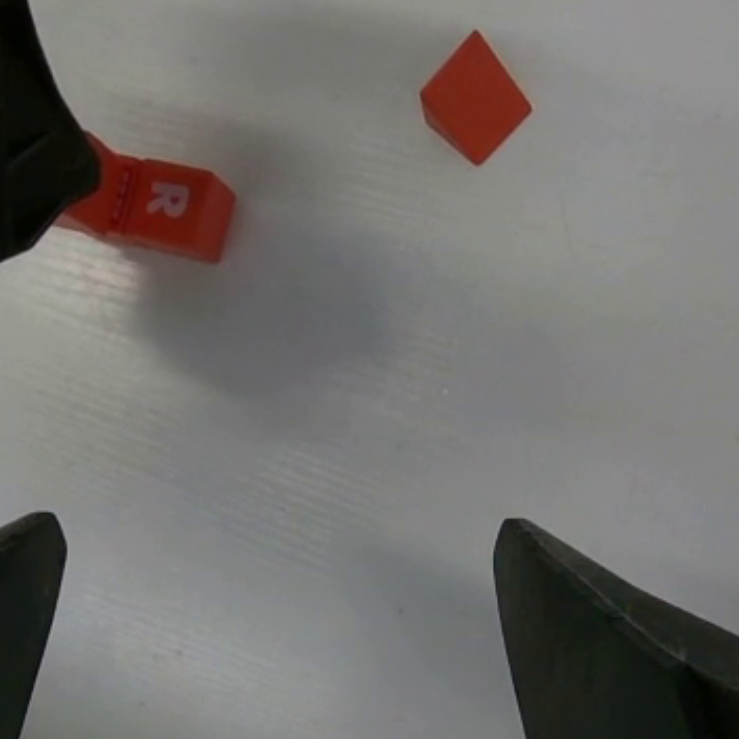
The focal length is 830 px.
the red block @ (477,106) offset from fingertips along pointing direction (cm) ... 20
the red block @ (477,106) side-to-side offset from the gripper axis (cm) ... 7 to the right
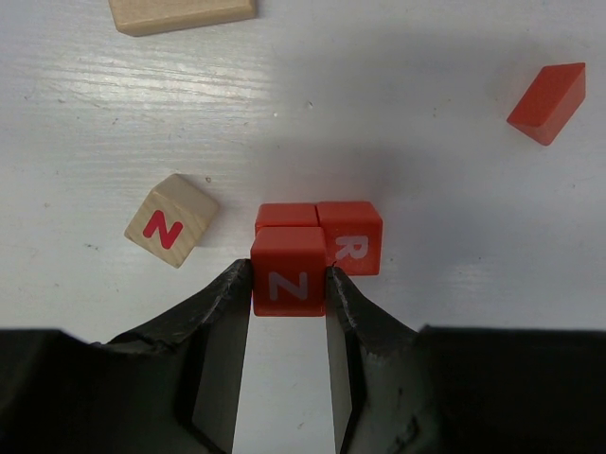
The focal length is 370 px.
the red block @ (554,96) offset from fingertips along pointing direction (cm) ... 7
the red block @ (554,96) side-to-side offset from the gripper axis (cm) ... 12 to the right
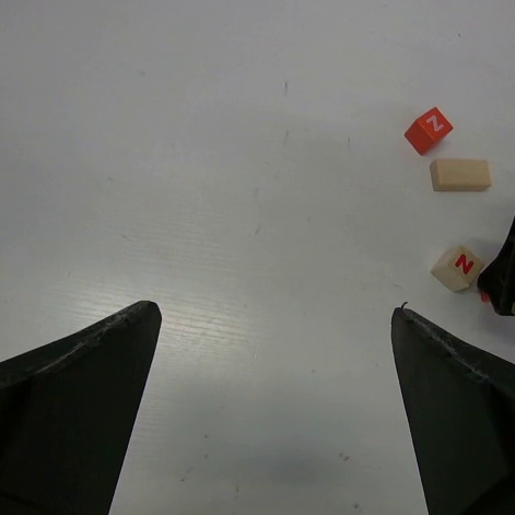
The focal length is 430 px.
the pale tan block @ (451,174) offset from fingertips along pointing direction (cm) ... 26
the small red block @ (432,126) side-to-side offset from the gripper axis (cm) ... 14 to the right
